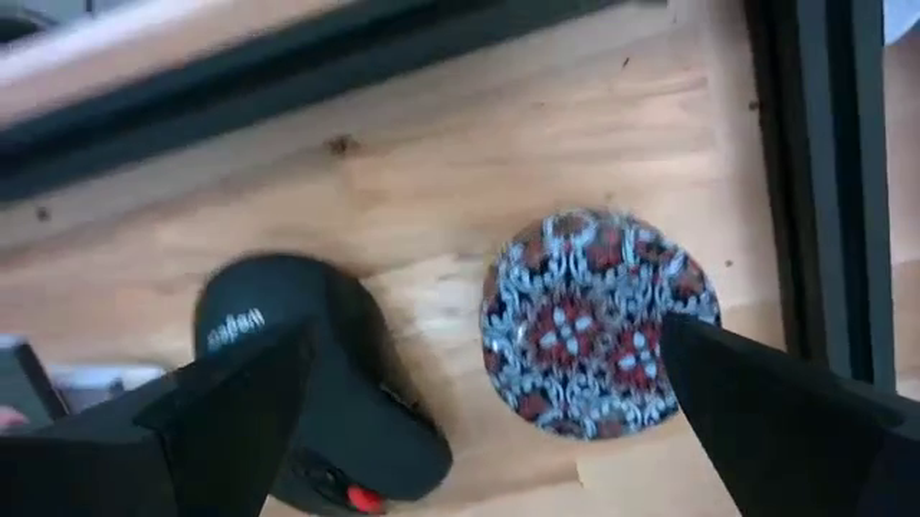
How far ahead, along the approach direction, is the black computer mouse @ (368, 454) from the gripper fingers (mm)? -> 18 mm
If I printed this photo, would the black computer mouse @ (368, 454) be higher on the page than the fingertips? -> nope
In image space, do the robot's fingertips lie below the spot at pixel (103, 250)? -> yep
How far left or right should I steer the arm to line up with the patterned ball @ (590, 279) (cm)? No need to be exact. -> right: 2 cm
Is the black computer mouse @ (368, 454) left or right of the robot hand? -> left
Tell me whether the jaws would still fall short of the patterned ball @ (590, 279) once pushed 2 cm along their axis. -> nope
